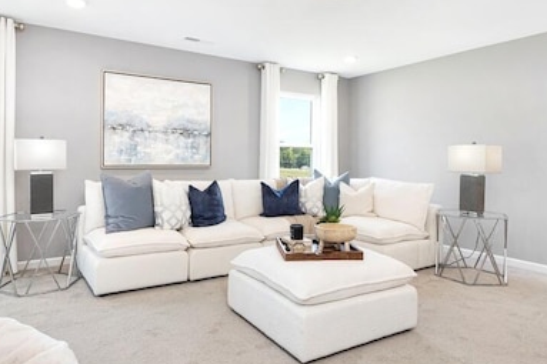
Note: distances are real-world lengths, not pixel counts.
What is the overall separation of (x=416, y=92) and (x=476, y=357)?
12.7ft

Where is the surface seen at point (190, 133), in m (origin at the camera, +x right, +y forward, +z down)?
(-1.07, 4.78, -0.63)

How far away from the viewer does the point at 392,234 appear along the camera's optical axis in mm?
4020

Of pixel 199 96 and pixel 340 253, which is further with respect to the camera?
pixel 199 96

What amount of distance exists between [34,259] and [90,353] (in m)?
2.14

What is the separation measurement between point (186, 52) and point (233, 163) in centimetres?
159

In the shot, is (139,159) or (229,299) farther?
(139,159)

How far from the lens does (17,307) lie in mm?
2921

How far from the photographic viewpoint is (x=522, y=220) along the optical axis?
435cm

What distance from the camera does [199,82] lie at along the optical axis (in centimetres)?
480

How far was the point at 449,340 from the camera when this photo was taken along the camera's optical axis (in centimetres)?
257

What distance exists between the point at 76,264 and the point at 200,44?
282 centimetres

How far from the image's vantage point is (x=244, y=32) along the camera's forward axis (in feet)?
13.1

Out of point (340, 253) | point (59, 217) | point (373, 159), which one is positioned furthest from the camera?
point (373, 159)

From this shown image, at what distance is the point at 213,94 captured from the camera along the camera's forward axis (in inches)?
195

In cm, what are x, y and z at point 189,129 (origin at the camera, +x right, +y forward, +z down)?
(-109, 476, -68)

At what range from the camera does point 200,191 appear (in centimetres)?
401

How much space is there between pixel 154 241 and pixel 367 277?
6.17 ft

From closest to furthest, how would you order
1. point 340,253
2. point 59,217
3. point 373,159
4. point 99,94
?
1. point 340,253
2. point 59,217
3. point 99,94
4. point 373,159

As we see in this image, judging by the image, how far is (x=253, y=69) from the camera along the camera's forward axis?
527cm

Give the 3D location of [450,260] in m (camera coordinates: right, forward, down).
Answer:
(2.11, 4.71, 0.93)

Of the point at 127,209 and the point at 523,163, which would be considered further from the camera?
the point at 523,163

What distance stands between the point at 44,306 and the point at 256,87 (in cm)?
366
